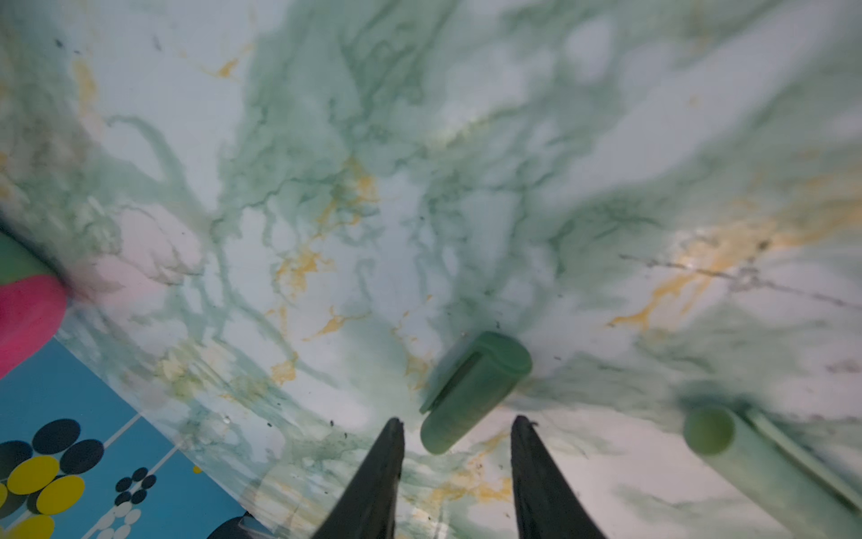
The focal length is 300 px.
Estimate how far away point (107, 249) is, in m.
0.14
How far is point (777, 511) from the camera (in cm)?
7.3
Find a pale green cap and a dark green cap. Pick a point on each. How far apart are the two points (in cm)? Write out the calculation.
Pale green cap: pixel (746, 448), depth ≈ 6.9 cm
Dark green cap: pixel (476, 392), depth ≈ 8.8 cm
Gap across the image ≈ 6.0 cm
Depth gap = 8.8 − 6.9 = 1.9 cm
Straight-line distance = √(gap across the image² + depth gap²) = √(6.0² + 1.9²) = 6.3 cm
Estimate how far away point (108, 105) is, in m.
0.10
